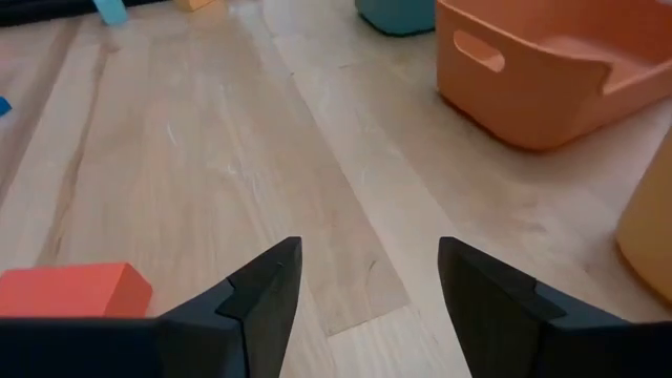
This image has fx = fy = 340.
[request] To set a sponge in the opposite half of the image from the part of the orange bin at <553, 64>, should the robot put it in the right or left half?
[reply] left
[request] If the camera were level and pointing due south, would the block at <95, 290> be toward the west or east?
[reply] east
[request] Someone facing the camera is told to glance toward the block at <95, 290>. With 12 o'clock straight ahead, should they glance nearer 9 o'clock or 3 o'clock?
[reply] 3 o'clock
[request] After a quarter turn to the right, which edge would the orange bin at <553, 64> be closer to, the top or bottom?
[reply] bottom
